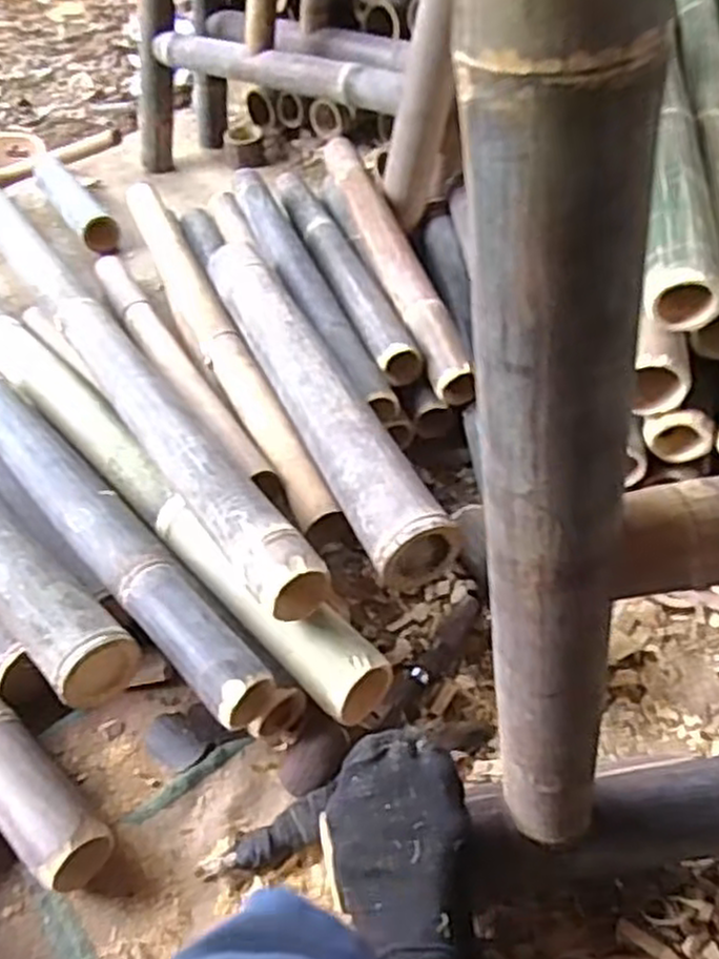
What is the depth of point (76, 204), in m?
1.482
